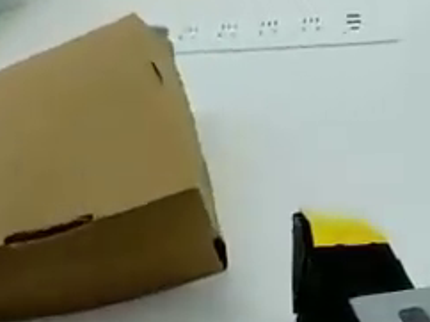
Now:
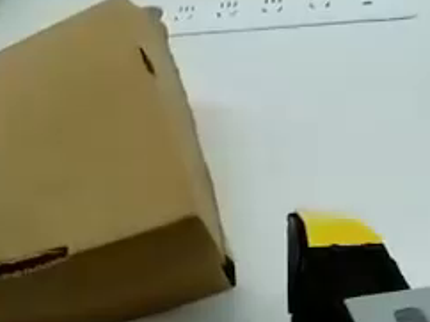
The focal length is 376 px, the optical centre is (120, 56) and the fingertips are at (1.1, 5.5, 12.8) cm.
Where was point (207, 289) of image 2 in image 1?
[200, 270]
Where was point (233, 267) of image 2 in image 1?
[224, 248]
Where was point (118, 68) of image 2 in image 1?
[130, 79]
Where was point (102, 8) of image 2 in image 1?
[116, 26]
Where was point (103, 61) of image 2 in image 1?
[117, 73]
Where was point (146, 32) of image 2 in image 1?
[156, 50]
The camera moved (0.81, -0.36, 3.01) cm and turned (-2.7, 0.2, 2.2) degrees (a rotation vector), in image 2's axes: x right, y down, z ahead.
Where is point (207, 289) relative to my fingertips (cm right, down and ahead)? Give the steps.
In image 1: (200, 270)
Lens distortion: too large to triangulate
Depth: about 14.0 cm
Right of the camera: about 3.8 cm
Down from the camera: about 10.3 cm
Offset = (right, down, depth) - fingertips = (3.8, 10.3, 14.0) - (1.1, 5.5, 12.8) = (2.7, 4.8, 1.2) cm
Would closing now pinch that exact spot? no
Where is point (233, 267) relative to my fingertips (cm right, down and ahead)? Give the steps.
In image 1: (224, 248)
Lens distortion: too large to triangulate
Depth: about 15.2 cm
Right of the camera: about 5.3 cm
Down from the camera: about 10.0 cm
Offset = (right, down, depth) - fingertips = (5.3, 10.0, 15.2) - (1.1, 5.5, 12.8) = (4.2, 4.5, 2.4) cm
Would closing now pinch that exact spot? no
